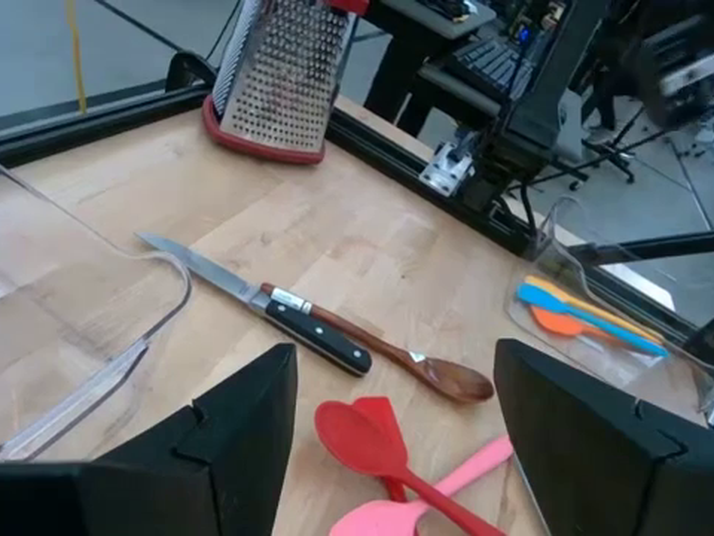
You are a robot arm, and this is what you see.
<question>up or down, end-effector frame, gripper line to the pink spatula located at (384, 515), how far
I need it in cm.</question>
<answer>Down 19.2 centimetres</answer>
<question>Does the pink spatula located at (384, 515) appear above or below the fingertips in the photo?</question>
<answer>Below</answer>
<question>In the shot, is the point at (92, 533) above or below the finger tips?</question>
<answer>Below</answer>
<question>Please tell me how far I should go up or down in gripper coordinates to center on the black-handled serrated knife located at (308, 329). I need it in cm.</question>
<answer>Down 12.2 centimetres</answer>
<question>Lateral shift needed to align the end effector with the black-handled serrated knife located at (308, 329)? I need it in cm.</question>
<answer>Left 4.3 centimetres</answer>
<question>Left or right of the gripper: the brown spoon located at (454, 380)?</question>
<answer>Right</answer>
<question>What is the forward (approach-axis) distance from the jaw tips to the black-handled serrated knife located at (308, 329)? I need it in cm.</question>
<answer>Approx. 25.6 centimetres</answer>
